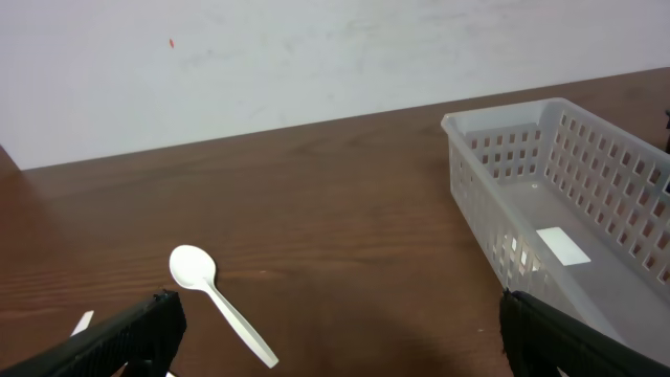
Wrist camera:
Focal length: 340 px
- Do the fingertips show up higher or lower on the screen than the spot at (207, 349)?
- Higher.
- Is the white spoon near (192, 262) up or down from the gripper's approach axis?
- Down.
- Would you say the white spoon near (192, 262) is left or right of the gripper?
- Left.
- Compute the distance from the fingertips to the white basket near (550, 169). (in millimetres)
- ~353 mm.
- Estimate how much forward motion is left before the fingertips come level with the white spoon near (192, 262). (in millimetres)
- ~197 mm.
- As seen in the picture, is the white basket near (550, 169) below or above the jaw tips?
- Above.
